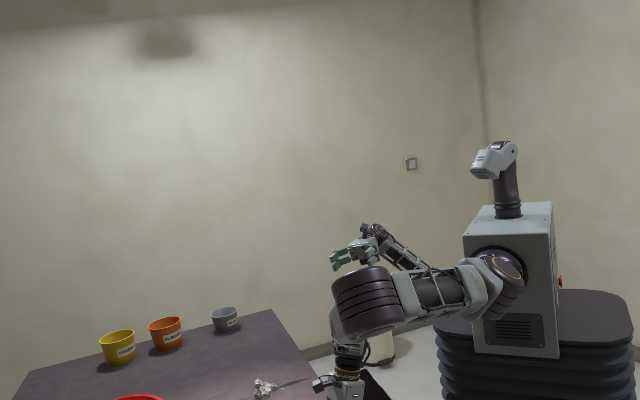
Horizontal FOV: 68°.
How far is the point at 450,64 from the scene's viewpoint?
3.351 meters

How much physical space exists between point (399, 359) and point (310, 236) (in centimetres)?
97.8

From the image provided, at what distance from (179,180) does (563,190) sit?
234.5 centimetres

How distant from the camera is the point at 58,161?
2.646m

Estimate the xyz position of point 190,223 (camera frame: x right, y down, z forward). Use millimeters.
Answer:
(-791, 144, 2899)

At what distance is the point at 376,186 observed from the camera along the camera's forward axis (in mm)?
3261

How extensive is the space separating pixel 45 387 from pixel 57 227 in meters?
1.180

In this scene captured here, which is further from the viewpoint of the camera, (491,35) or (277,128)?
(491,35)

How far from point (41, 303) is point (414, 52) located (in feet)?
9.180

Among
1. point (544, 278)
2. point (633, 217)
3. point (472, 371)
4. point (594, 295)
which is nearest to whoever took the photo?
point (544, 278)

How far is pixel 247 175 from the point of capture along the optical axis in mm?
2980

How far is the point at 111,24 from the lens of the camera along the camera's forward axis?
2.664 m

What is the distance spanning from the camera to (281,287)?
311.7 cm

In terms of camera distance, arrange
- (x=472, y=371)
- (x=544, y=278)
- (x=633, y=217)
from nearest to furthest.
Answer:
(x=544, y=278), (x=472, y=371), (x=633, y=217)

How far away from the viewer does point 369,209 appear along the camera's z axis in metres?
3.261

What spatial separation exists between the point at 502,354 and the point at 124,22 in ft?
8.473

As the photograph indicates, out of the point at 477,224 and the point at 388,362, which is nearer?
the point at 477,224

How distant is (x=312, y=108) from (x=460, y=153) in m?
1.160

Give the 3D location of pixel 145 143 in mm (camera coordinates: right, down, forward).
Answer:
(-1021, -331, 2777)

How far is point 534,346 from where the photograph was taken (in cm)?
107.5

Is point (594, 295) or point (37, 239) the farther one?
point (37, 239)

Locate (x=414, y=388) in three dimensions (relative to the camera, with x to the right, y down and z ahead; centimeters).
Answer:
(53.9, 107.5, 270.7)

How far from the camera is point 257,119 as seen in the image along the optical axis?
2.967m
